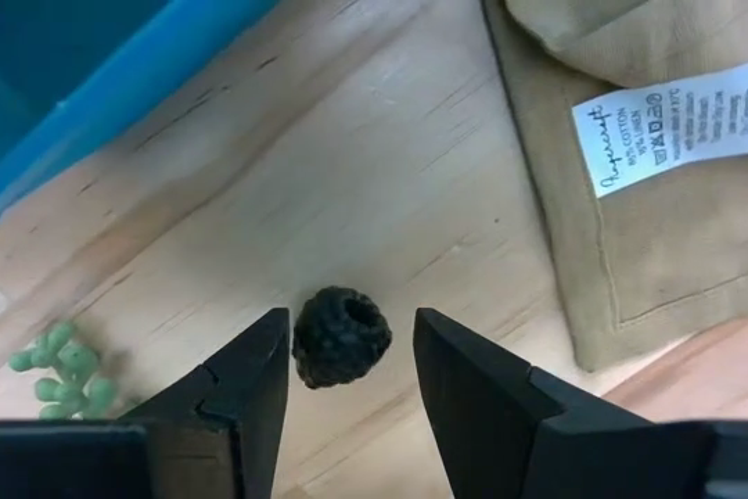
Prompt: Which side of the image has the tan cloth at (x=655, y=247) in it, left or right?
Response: right

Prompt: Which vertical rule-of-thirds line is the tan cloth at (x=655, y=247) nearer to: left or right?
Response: right

